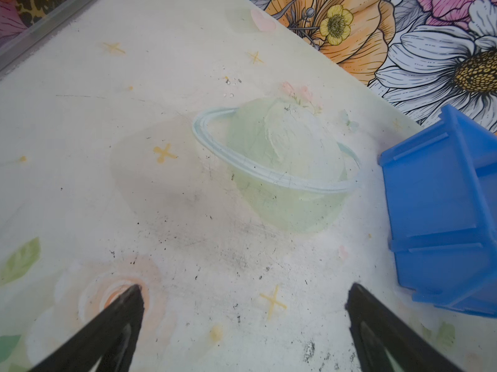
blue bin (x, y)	(459, 219)
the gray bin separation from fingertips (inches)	Not in the image.
